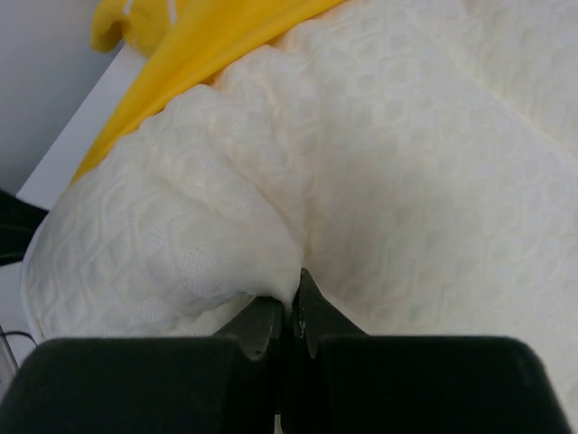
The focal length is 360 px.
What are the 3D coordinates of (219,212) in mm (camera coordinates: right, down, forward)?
(-26, -3, 124)

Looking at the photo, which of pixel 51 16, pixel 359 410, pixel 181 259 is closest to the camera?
pixel 359 410

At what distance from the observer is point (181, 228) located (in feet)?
0.394

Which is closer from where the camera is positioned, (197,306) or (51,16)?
(197,306)

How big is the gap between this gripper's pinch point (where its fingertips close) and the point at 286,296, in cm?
4.2

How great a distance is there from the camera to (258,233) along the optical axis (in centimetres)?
12.0

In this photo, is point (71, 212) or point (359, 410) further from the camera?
point (71, 212)

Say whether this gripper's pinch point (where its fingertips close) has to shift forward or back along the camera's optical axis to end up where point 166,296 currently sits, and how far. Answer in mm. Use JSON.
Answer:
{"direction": "back", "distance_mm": 28}

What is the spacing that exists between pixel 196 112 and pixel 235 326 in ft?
0.317

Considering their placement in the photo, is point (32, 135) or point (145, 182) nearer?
point (145, 182)

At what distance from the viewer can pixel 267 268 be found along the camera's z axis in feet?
0.363

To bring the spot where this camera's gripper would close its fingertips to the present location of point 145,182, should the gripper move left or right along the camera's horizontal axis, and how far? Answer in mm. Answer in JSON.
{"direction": "left", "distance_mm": 54}

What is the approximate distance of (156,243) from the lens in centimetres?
12.1

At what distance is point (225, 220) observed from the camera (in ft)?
0.397

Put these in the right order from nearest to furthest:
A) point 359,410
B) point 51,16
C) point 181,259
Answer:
point 359,410 → point 181,259 → point 51,16

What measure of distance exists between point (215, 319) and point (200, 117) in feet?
0.265

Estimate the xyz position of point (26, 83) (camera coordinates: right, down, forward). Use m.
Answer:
(-0.368, -0.187, 0.484)

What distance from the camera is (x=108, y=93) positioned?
1.395 ft

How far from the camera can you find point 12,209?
0.454 feet

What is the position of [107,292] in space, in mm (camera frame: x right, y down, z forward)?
(-67, 26, 128)

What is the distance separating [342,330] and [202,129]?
0.100m

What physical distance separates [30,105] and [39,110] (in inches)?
0.52

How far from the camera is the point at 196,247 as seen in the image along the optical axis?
115 mm

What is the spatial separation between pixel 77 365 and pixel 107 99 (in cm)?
46.9

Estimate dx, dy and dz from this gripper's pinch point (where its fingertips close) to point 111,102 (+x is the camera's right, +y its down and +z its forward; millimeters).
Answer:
(-215, -162, 271)

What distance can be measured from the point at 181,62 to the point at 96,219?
8.5 centimetres

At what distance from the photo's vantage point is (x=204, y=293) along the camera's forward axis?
114 millimetres
